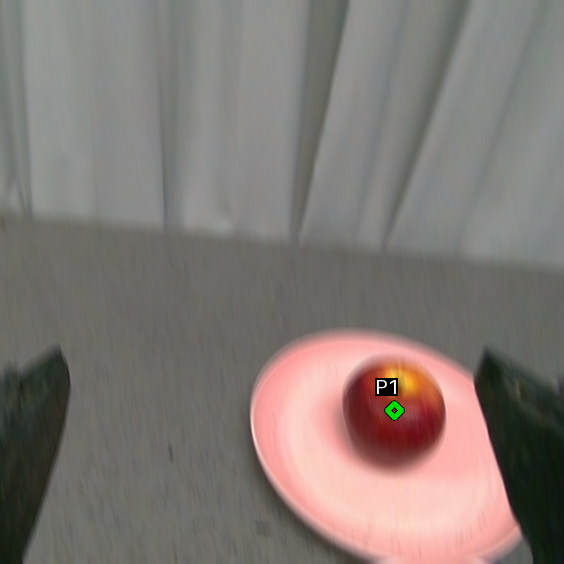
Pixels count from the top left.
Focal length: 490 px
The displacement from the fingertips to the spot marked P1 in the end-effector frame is twelve centimetres to the right, twenty centimetres down and nineteen centimetres forward.
